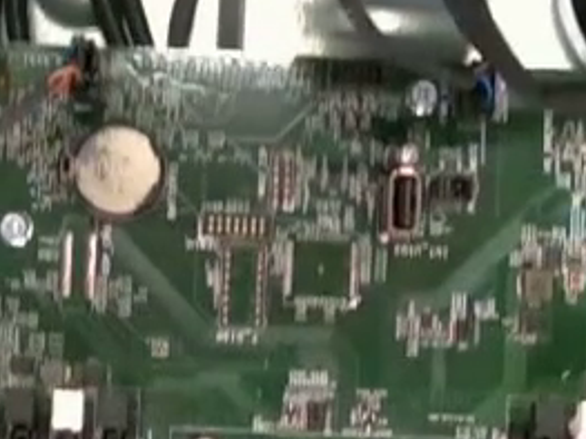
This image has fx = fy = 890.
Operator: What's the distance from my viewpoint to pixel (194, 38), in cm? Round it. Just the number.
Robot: 23
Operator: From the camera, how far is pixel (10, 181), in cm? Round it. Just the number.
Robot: 21
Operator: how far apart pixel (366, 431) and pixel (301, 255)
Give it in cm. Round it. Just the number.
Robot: 4
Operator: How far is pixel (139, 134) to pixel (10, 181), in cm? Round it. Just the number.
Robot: 3
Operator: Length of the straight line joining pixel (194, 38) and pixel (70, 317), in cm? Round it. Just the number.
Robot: 8
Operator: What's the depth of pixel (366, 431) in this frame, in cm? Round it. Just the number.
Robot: 21
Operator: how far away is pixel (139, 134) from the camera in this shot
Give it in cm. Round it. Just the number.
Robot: 20
